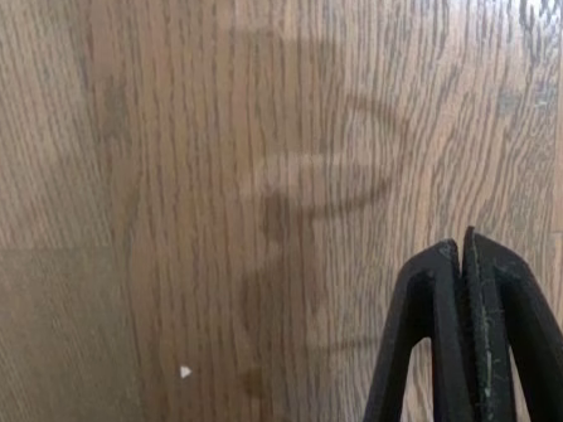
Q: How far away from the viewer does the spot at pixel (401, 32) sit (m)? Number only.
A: 0.429
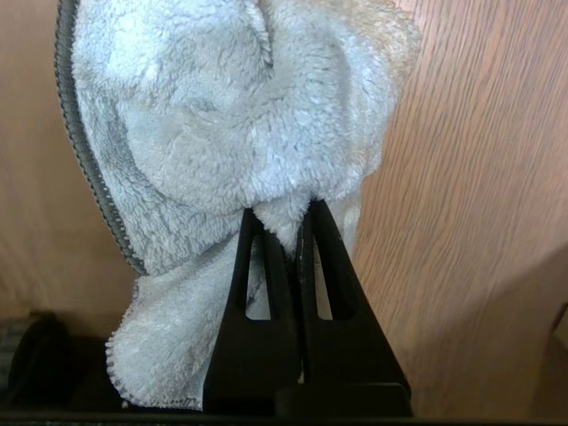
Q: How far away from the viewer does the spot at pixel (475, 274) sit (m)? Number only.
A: 0.547
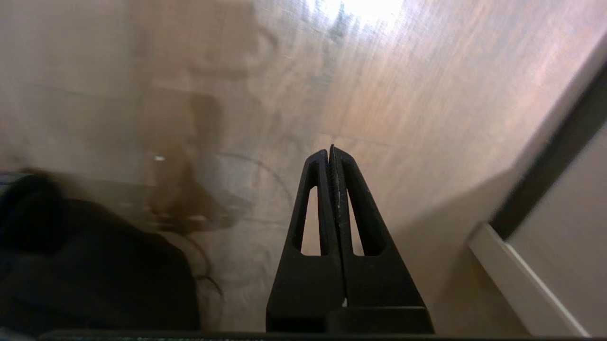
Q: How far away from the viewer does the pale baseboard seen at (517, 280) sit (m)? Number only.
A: 0.484
